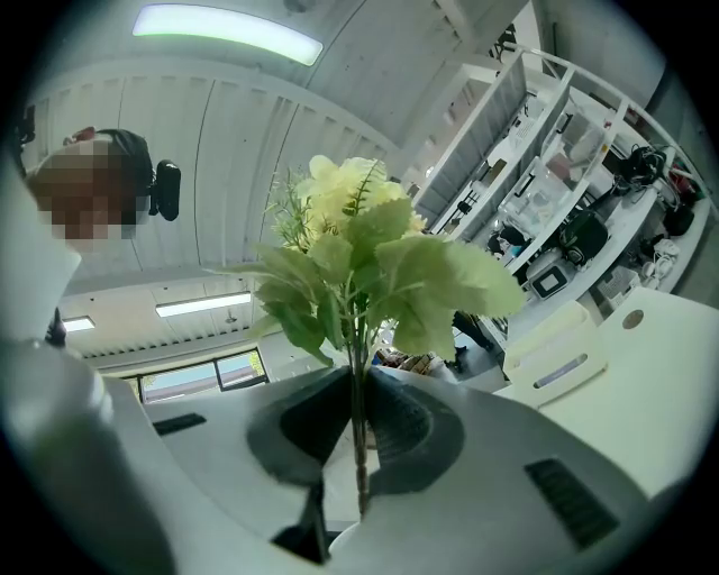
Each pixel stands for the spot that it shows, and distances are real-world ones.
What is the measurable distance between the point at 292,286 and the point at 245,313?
3.254m

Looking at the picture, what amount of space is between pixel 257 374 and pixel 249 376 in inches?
5.89

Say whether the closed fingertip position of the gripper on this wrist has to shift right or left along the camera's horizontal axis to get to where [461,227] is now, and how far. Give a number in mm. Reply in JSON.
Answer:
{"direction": "right", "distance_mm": 684}

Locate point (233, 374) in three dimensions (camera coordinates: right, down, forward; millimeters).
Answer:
(-2237, 1612, 2408)

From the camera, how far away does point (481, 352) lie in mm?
1946

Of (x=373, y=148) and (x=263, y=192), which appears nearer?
(x=263, y=192)

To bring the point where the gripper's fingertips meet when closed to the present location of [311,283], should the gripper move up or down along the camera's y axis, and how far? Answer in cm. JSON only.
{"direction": "up", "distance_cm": 5.4}

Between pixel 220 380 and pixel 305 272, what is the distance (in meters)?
3.615

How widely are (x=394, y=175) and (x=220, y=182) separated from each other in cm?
185.8

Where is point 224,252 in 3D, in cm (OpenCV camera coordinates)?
(-138.0, -33.6, 145.9)

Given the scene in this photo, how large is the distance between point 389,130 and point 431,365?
3.766 m

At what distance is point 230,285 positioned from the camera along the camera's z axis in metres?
2.089

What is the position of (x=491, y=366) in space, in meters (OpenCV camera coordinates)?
(1.371, 0.844, 1.368)

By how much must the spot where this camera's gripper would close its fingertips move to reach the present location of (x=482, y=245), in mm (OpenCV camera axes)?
(1171, -421, 1246)

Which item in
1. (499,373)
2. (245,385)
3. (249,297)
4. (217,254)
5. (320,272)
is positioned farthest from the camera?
(245,385)

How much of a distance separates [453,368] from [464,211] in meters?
2.154

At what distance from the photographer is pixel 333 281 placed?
0.103 m

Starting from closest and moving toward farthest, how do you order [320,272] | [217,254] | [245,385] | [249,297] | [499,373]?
1. [320,272]
2. [499,373]
3. [217,254]
4. [249,297]
5. [245,385]

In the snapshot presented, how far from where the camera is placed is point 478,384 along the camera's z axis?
1.440 meters

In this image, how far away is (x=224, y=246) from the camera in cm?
141.5

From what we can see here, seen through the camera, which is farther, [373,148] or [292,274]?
[373,148]

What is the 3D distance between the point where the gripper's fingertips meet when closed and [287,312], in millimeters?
53

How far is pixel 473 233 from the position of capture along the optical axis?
1265 mm

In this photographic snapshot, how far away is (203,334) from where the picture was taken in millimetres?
2363

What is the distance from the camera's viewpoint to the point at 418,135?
1470 mm

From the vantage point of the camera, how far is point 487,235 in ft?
4.246

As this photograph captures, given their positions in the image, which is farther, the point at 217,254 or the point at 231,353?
the point at 231,353
